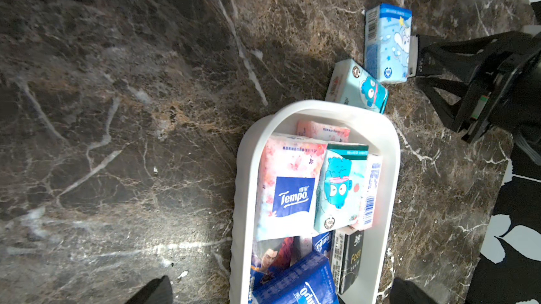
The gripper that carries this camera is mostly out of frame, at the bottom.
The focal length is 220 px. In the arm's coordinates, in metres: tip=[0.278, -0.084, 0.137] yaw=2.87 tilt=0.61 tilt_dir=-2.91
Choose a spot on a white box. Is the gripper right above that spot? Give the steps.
White box: at (373, 132)
Where the gripper would land: (240, 234)
Gap right in the picture ≈ 0.143 m
Gap up in the picture ≈ 0.058 m
Picture right, in the arm's axes = (cos(yaw), sin(yaw)) = (cos(2.87), sin(2.87)) = (-0.963, 0.268)
Picture up, in the arm's axes = (-sin(yaw), cos(yaw)) = (-0.268, -0.963)
Move = gap right × picture right + gap up × picture up = 0.143 × (-0.963, 0.268) + 0.058 × (-0.268, -0.963) = (-0.153, -0.018) m
Goal = tip + move = (0.278, -0.084) + (-0.153, -0.018) = (0.125, -0.102) m
Distance to move = √((-0.153)² + (-0.018)²) = 0.154 m
Lined up (within 0.02 m)? 0.154 ≥ 0.02, so no
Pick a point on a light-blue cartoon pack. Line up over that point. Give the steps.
Light-blue cartoon pack: at (389, 19)
Where the gripper would land: (240, 234)
Gap right in the picture ≈ 0.182 m
Gap up in the picture ≈ 0.168 m
Picture right, in the arm's axes = (cos(yaw), sin(yaw)) = (cos(2.87), sin(2.87)) = (-0.963, 0.268)
Picture up, in the arm's axes = (-sin(yaw), cos(yaw)) = (-0.268, -0.963)
Move = gap right × picture right + gap up × picture up = 0.182 × (-0.963, 0.268) + 0.168 × (-0.268, -0.963) = (-0.220, -0.113) m
Goal = tip + move = (0.278, -0.084) + (-0.220, -0.113) = (0.058, -0.197) m
Distance to move = √((-0.220)² + (-0.113)²) = 0.247 m
Already lined up (within 0.02 m)? 0.247 ≥ 0.02, so no
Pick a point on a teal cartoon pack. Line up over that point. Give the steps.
Teal cartoon pack: at (343, 168)
Where the gripper would land: (240, 234)
Gap right in the picture ≈ 0.091 m
Gap up in the picture ≈ 0.032 m
Picture right, in the arm's axes = (cos(yaw), sin(yaw)) = (cos(2.87), sin(2.87)) = (-0.963, 0.268)
Picture up, in the arm's axes = (-sin(yaw), cos(yaw)) = (-0.268, -0.963)
Move = gap right × picture right + gap up × picture up = 0.091 × (-0.963, 0.268) + 0.032 × (-0.268, -0.963) = (-0.096, -0.006) m
Goal = tip + move = (0.278, -0.084) + (-0.096, -0.006) = (0.182, -0.090) m
Distance to move = √((-0.096)² + (-0.006)²) = 0.096 m
Already lined up (within 0.02 m)? 0.096 ≥ 0.02, so no
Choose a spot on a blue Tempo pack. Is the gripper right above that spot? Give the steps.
Blue Tempo pack: at (296, 299)
Where the gripper would land: (240, 234)
Gap right in the picture ≈ 0.048 m
Gap up in the picture ≈ -0.072 m
Picture right, in the arm's axes = (cos(yaw), sin(yaw)) = (cos(2.87), sin(2.87)) = (-0.963, 0.268)
Picture up, in the arm's axes = (-sin(yaw), cos(yaw)) = (-0.268, -0.963)
Move = gap right × picture right + gap up × picture up = 0.048 × (-0.963, 0.268) + (-0.072) × (-0.268, -0.963) = (-0.027, 0.082) m
Goal = tip + move = (0.278, -0.084) + (-0.027, 0.082) = (0.251, -0.002) m
Distance to move = √((-0.027)² + 0.082²) = 0.086 m
Lined up (within 0.02 m)? 0.086 ≥ 0.02, so no
